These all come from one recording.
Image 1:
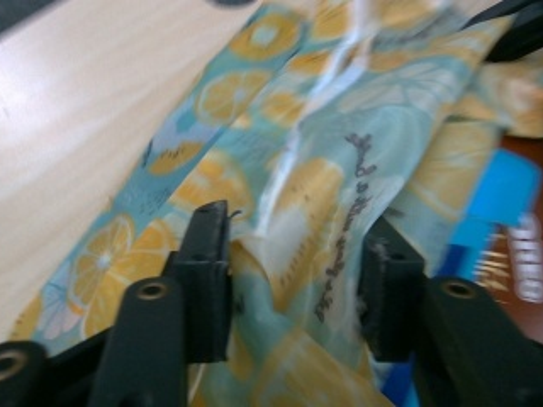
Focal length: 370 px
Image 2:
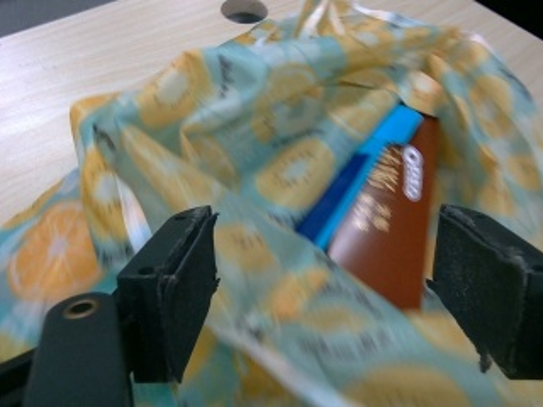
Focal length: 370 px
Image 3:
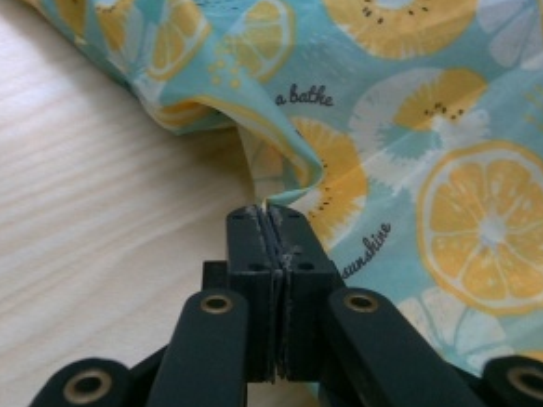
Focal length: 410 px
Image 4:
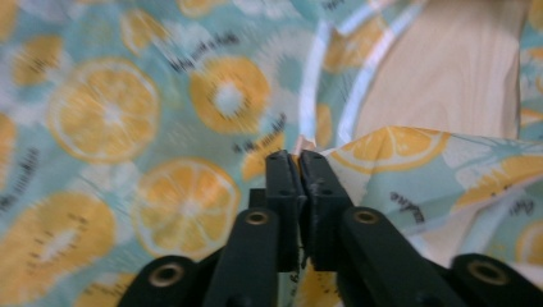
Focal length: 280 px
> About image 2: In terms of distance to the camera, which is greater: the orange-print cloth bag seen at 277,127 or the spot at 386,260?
the orange-print cloth bag seen at 277,127
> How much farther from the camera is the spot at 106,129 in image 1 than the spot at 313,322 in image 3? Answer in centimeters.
16.0 cm
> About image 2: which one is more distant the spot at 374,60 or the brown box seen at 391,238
the spot at 374,60
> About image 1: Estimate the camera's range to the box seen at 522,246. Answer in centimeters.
16.4 cm
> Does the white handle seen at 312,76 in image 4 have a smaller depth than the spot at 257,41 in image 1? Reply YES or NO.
YES
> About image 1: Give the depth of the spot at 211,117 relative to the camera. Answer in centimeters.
21.4 cm
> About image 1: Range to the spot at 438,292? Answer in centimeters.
6.8 cm
